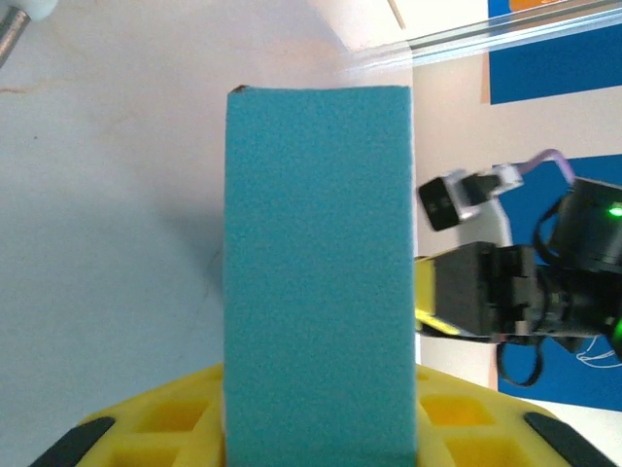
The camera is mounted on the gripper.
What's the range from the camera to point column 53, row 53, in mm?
122 millimeters.
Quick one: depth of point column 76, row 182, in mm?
That's 128 millimeters.
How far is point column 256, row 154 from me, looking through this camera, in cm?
5.8 centimeters from the camera.
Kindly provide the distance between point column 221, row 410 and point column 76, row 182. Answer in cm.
~10.1 centimeters
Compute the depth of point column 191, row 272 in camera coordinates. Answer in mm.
Close to 176 millimeters.
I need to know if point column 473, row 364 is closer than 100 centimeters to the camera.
Yes.
